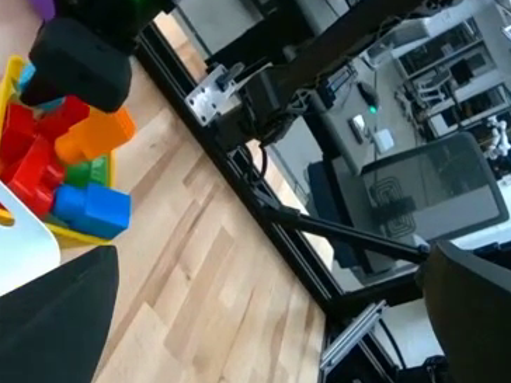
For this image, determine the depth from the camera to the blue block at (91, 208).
35.3 cm or so.

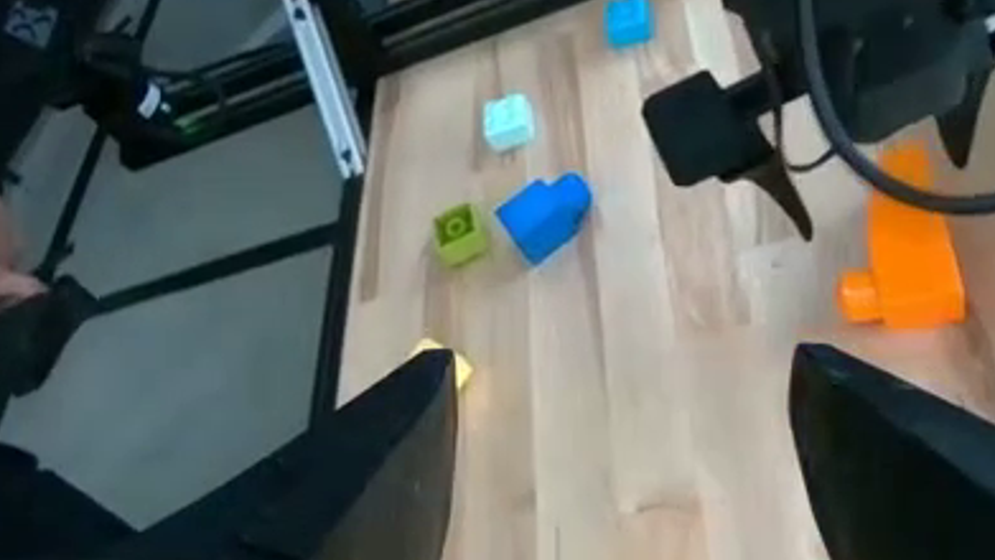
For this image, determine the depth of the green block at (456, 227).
56.2 cm or so.

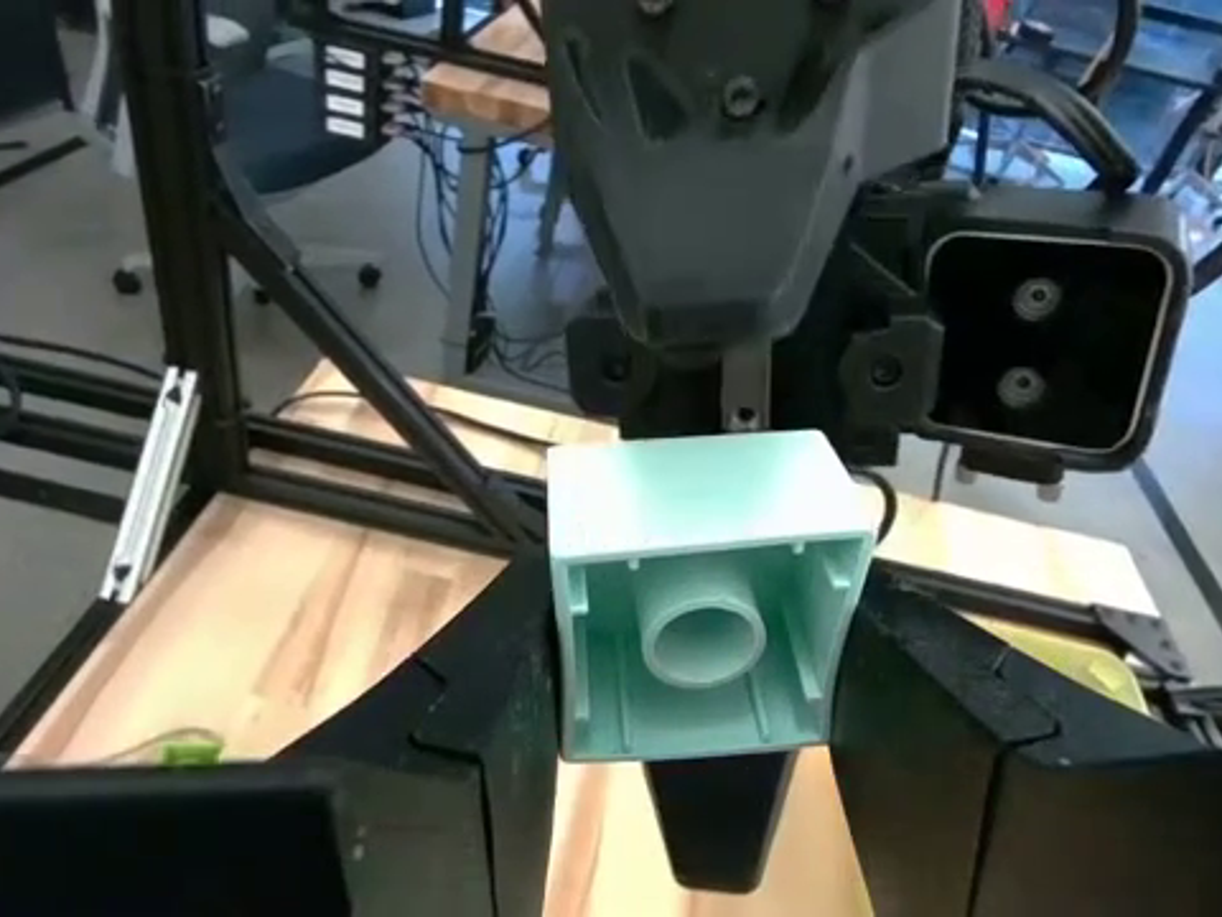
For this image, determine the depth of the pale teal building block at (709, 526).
8.1 cm or so.

